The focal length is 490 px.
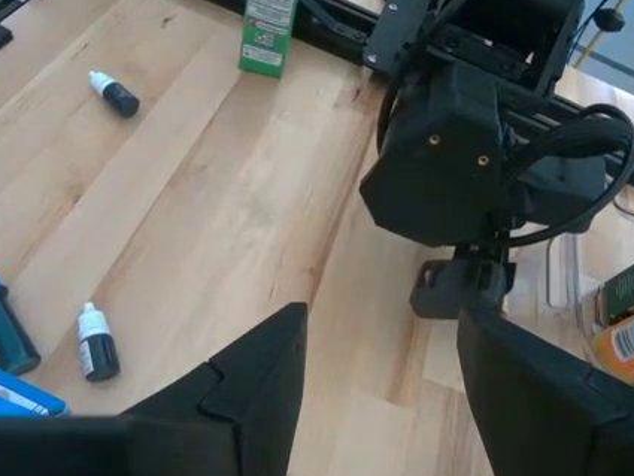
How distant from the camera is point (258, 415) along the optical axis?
69mm

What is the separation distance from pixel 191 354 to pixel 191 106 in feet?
0.729

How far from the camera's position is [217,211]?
380 mm

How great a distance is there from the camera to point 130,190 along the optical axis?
372 millimetres

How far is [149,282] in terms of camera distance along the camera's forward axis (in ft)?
1.110

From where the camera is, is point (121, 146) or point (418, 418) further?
point (121, 146)

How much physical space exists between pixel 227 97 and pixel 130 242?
0.170 m

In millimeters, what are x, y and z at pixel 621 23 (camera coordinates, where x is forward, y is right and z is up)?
(968, 638, 451)

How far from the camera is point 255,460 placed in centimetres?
6.9

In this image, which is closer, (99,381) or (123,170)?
(99,381)

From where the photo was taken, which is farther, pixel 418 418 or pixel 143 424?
pixel 418 418

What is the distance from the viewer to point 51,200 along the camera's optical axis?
1.158 feet

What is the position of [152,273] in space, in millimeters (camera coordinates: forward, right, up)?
(342, -113, -25)

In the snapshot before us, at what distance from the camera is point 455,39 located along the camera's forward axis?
9.40 inches

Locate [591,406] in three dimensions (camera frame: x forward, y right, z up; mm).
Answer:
(59, 35, -22)

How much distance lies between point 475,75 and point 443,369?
0.712ft

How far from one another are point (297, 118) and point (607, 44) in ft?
9.191

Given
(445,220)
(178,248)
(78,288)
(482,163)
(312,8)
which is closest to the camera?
(482,163)

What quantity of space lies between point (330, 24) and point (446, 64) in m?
0.303

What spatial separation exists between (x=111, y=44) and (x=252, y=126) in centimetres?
15.0

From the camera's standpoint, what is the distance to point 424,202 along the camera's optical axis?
0.229m

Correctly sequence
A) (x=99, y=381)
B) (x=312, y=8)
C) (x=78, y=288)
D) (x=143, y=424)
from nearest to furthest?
(x=143, y=424)
(x=99, y=381)
(x=78, y=288)
(x=312, y=8)

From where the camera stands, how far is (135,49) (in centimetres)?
45.0
